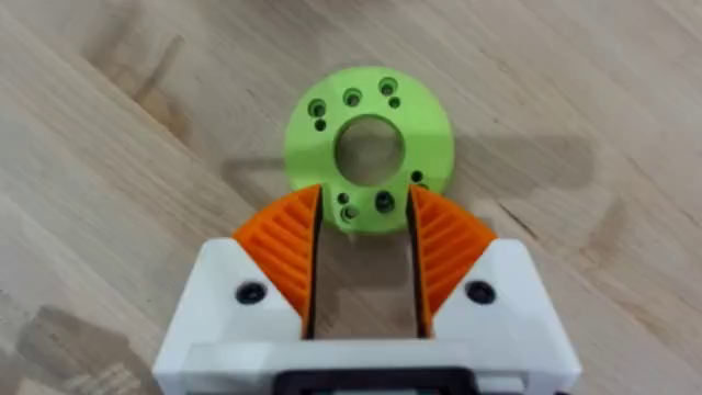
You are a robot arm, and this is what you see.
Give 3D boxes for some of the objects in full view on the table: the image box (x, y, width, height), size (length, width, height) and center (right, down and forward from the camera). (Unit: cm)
green plastic disc: [285, 67, 169, 167], [8.3, 8.3, 2.0], [1.0, -2.7, 21.8] cm

